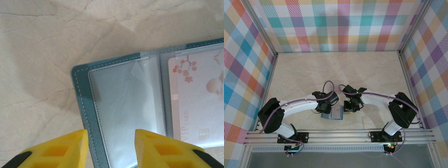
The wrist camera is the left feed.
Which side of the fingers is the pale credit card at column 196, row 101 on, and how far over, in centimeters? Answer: 7.3 to the right
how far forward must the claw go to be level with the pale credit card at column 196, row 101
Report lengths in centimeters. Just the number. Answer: 3.1
